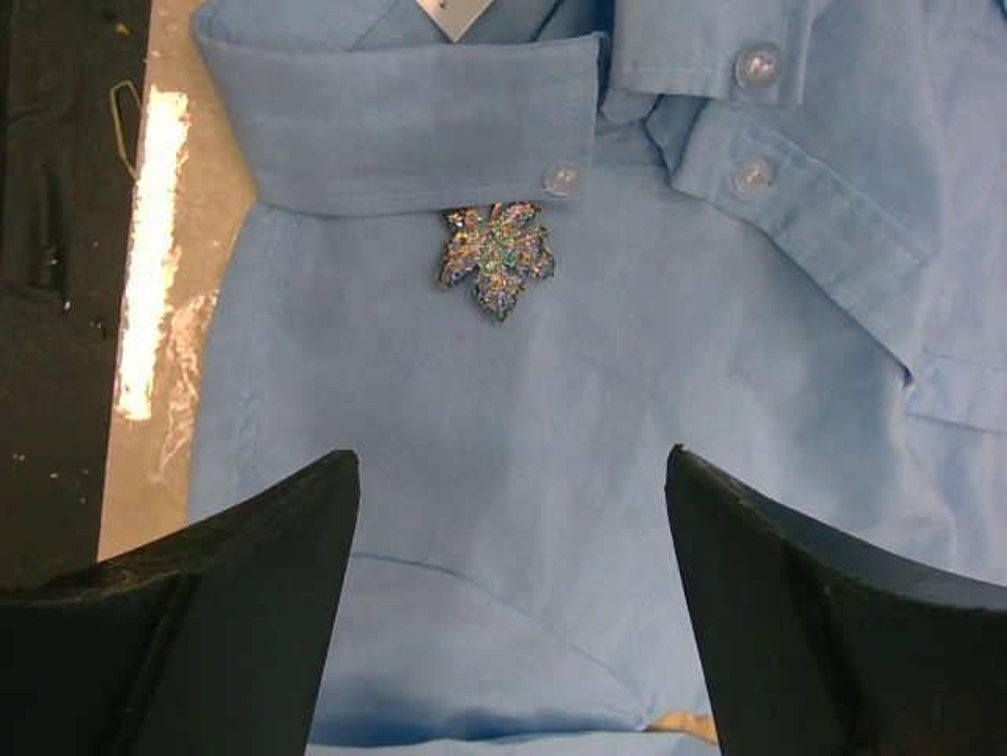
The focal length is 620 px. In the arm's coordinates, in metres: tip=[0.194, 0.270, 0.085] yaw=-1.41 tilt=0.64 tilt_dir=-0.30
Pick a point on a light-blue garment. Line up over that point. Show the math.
Light-blue garment: pixel (795, 318)
Spot straight below the gripper: (446, 379)
Error right in the picture: about 0.131 m
Error up in the picture: about 0.016 m
Picture right, in the arm's axes = (cos(yaw), sin(yaw)) = (cos(-1.41), sin(-1.41)) = (0.160, -0.987)
Picture up, in the arm's axes = (-sin(yaw), cos(yaw)) = (0.987, 0.160)
Move = error right * picture right + error up * picture up = 0.131 * (0.160, -0.987) + 0.016 * (0.987, 0.160) = (0.037, -0.127) m
Goal = tip + move = (0.194, 0.270) + (0.037, -0.127) = (0.231, 0.143) m
Distance to move = sqrt(0.037^2 + (-0.127)^2) = 0.132 m
Lined up already (within 0.02 m)? 0.132 >= 0.02, so no
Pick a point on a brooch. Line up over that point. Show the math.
Brooch: pixel (501, 248)
Spot straight below the gripper: (446, 379)
Error right in the picture: about 0.018 m
Error up in the picture: about 0.044 m
Picture right, in the arm's axes = (cos(yaw), sin(yaw)) = (cos(-1.41), sin(-1.41)) = (0.160, -0.987)
Picture up, in the arm's axes = (-sin(yaw), cos(yaw)) = (0.987, 0.160)
Move = error right * picture right + error up * picture up = 0.018 * (0.160, -0.987) + 0.044 * (0.987, 0.160) = (0.046, -0.011) m
Goal = tip + move = (0.194, 0.270) + (0.046, -0.011) = (0.240, 0.259) m
Distance to move = sqrt(0.046^2 + (-0.011)^2) = 0.047 m
Lined up already (within 0.02 m)? 0.047 >= 0.02, so no
